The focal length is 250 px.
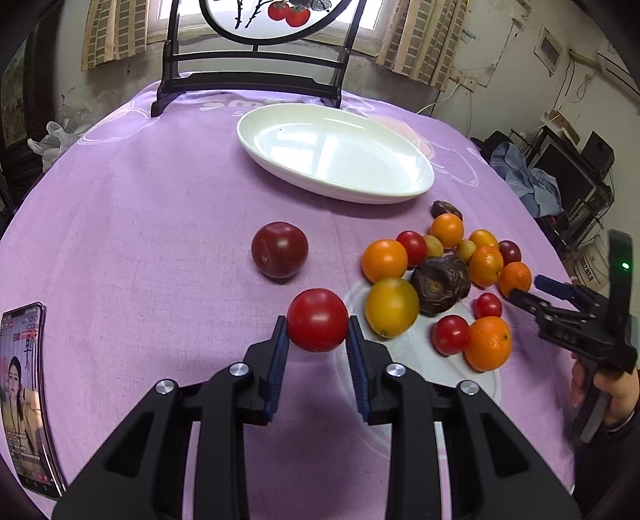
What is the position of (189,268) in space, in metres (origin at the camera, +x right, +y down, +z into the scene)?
(-0.093, 0.004, 0.163)

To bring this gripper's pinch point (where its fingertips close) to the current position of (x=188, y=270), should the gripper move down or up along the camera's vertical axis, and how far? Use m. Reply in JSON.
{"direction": "up", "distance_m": 0.030}

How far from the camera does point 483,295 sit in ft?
0.63

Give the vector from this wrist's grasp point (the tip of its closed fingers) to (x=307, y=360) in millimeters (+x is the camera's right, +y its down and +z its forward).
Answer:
(-5, 26, 15)

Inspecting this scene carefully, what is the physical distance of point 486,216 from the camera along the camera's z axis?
0.32 meters

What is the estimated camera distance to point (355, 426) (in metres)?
0.12

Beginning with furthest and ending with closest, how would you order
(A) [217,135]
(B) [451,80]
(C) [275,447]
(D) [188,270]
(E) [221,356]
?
(B) [451,80], (A) [217,135], (D) [188,270], (E) [221,356], (C) [275,447]

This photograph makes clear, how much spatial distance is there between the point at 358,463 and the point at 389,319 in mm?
94

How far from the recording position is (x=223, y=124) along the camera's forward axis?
30.2cm

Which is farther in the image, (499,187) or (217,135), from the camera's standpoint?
(499,187)

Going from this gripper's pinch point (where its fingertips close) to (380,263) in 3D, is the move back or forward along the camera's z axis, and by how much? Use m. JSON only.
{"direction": "forward", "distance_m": 0.044}

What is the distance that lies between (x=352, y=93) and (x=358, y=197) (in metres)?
1.04

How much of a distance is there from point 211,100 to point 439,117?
1.16 metres

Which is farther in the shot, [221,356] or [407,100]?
[407,100]

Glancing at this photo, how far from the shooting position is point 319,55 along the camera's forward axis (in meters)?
0.77

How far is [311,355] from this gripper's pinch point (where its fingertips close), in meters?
0.03

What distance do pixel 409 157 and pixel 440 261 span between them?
0.715ft

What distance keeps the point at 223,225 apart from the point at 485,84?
1515 mm

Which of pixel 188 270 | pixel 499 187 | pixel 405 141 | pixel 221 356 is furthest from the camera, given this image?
pixel 499 187

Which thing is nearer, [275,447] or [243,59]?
[275,447]

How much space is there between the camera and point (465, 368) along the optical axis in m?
0.16

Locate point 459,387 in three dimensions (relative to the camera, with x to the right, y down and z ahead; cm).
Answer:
(4.8, 4.2, 6.6)

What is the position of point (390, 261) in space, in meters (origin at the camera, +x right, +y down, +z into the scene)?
(0.054, -0.001, 0.174)

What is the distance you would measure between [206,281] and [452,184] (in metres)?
0.38

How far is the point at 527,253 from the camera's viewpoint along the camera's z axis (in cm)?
29.1

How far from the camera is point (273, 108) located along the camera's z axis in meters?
0.31

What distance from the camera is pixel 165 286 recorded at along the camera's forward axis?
15.0 cm
